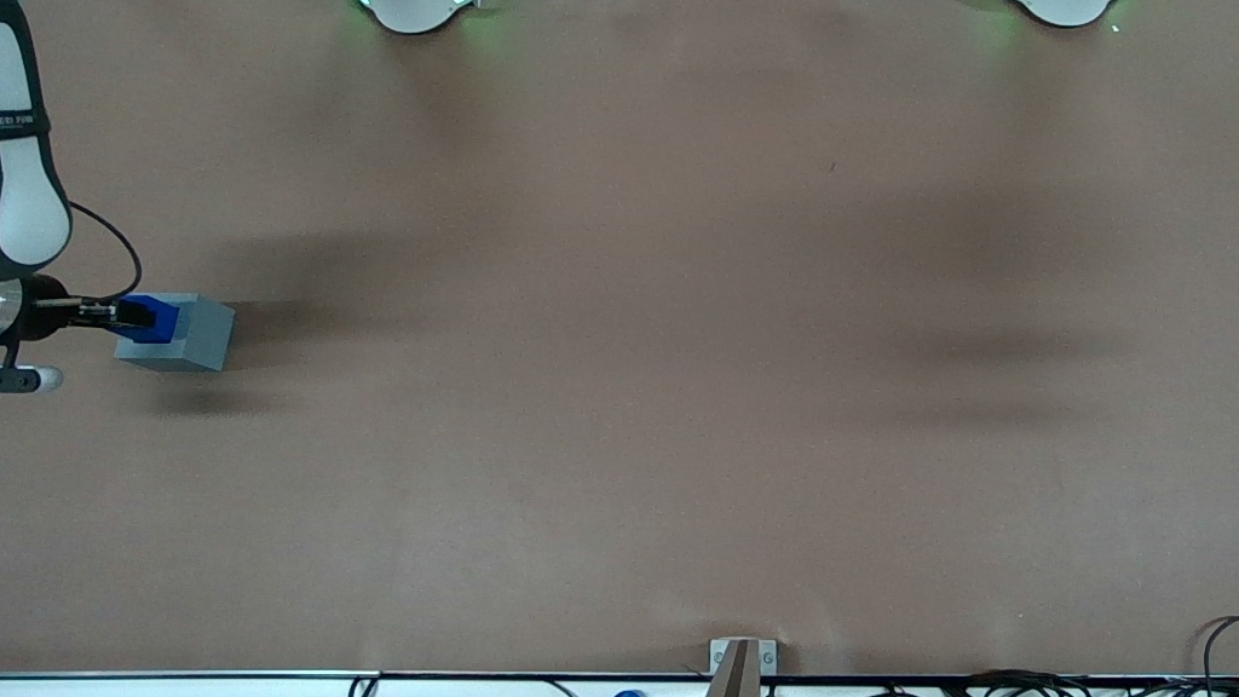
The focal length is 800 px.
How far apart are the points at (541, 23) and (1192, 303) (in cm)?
107.1
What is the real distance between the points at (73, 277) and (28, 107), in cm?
59.7
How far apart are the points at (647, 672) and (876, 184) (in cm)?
72.3
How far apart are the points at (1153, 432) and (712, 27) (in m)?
0.873
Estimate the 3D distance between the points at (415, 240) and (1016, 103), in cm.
92.9
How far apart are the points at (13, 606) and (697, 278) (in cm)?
95.1
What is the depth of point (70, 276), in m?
1.155
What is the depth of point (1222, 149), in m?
1.198
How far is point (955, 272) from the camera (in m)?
1.132
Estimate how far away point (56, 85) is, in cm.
127.1
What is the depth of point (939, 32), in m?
1.282
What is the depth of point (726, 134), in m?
1.221
